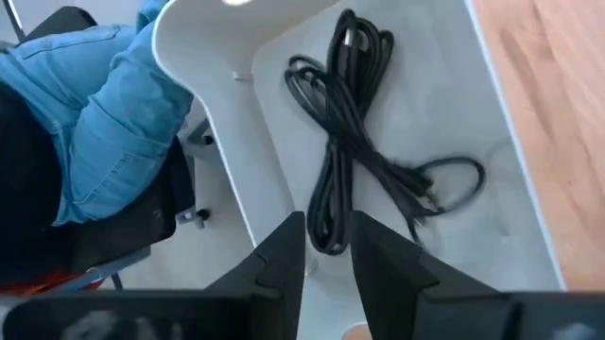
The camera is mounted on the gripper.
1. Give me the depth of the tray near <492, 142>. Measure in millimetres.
About 173 millimetres.
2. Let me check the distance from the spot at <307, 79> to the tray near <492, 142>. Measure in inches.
About 5 inches.
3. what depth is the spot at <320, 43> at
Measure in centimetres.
About 20 centimetres.
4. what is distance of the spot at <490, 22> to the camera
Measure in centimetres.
About 16 centimetres.
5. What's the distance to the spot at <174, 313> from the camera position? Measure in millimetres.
About 34 millimetres.
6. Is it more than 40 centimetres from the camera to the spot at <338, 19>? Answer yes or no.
No.
